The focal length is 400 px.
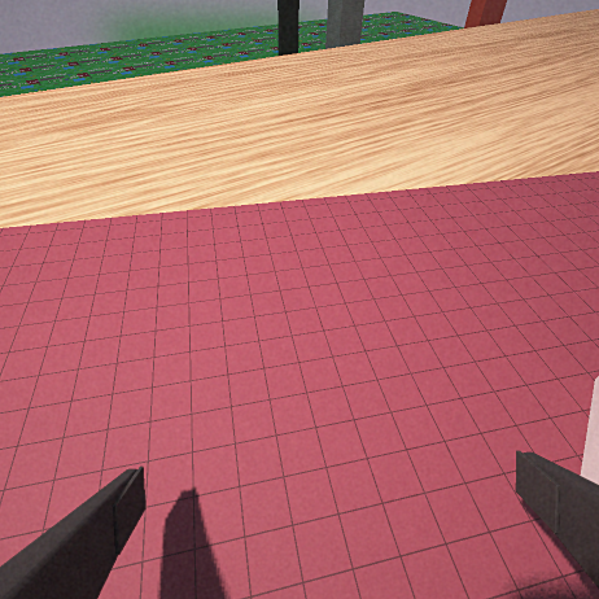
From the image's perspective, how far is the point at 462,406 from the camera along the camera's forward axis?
0.510ft

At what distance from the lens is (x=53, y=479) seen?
13.4cm

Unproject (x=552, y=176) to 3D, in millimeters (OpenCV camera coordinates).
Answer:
(188, -91, 290)

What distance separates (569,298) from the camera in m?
0.20

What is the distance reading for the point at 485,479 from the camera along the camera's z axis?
0.447 ft

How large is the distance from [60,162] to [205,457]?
258 mm

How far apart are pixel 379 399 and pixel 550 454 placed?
0.06 m

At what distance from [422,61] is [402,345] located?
0.48 m

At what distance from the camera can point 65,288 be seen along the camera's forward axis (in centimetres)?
19.7

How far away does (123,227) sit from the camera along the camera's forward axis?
23.4 centimetres

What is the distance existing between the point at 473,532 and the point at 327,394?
0.06 meters

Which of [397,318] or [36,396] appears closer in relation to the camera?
[36,396]

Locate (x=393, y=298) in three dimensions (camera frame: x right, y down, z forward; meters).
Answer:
(0.047, 0.000, 0.196)

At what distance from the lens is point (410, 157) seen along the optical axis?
1.010 ft

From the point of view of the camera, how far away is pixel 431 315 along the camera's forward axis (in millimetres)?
189

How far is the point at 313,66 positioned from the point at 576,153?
31.1 centimetres

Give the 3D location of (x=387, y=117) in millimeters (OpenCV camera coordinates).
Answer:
(83, -171, 366)

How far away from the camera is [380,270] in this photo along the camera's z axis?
0.21 m

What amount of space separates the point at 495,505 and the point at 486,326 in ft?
0.26
